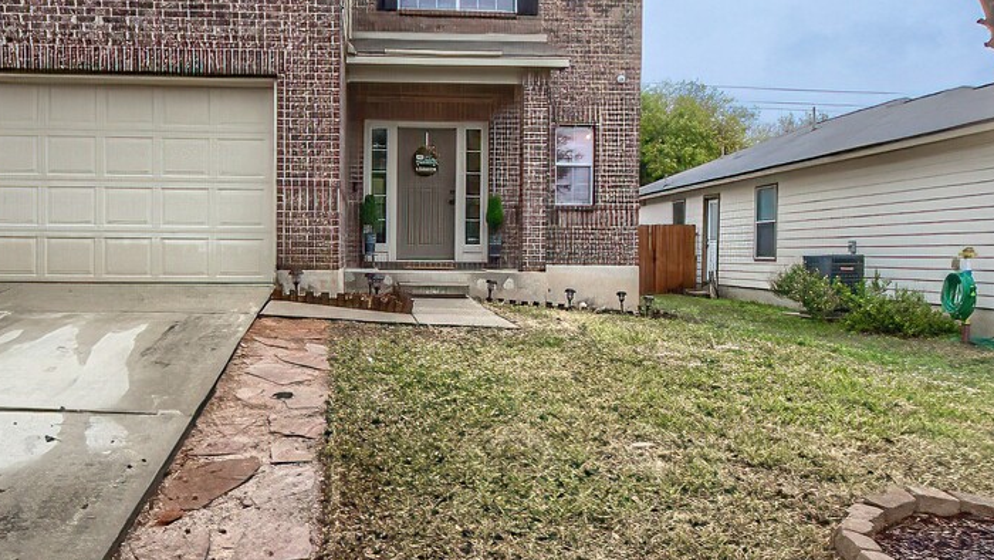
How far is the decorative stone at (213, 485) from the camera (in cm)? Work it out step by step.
Edges: (156, 519), (256, 457)
True span ~ 45.2 cm
Span in the image = sqrt((256 - 156)**2 + (519 - 457)**2) = 118 px
Focal length ~ 880 px
Depth = focal length * true span / span in the image = 880 * 45.2 / 118 = 337.1 cm
